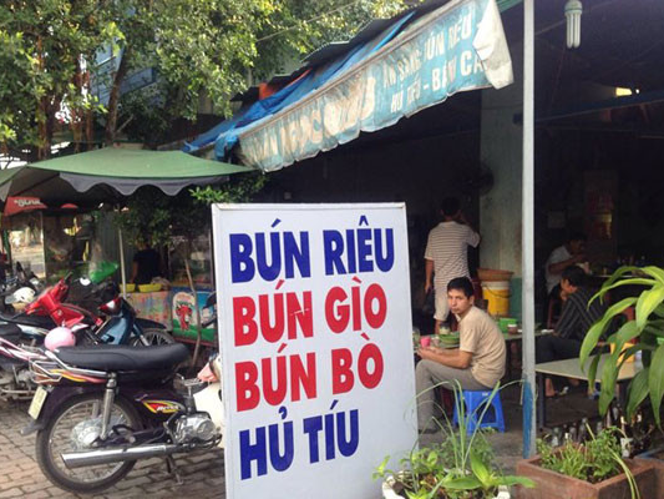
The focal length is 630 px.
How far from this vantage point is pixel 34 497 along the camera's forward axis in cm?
404

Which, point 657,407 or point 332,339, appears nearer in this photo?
point 657,407

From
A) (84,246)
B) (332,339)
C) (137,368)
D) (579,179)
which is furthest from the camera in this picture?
(84,246)

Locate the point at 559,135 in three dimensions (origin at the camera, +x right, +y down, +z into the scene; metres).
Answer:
(3.25, -1.63, 9.16)

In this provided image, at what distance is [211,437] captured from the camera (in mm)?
3957

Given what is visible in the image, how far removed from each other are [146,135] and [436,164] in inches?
200

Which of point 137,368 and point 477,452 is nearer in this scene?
point 477,452

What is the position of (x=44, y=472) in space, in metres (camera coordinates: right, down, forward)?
(-1.83, 1.41, 3.97)

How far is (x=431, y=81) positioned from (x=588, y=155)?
6863mm

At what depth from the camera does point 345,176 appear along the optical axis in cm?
1104

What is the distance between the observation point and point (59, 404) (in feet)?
13.1

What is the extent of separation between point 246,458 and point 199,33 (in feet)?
24.1

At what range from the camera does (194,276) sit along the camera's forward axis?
7757 mm

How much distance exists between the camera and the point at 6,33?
24.6ft

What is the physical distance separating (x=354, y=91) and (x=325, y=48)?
1.78 meters

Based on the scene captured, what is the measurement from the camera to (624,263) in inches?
354

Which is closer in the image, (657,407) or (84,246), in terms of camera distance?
(657,407)

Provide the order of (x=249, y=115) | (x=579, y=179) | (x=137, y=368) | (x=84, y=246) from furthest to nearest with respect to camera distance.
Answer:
(x=84, y=246)
(x=579, y=179)
(x=249, y=115)
(x=137, y=368)

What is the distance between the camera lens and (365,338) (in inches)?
126

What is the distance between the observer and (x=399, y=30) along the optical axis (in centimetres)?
463

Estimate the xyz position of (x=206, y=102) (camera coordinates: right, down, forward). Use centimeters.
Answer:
(-239, -278, 1199)

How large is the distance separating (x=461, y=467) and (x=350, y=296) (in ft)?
3.06

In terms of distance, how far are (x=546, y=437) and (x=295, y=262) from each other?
2012 mm
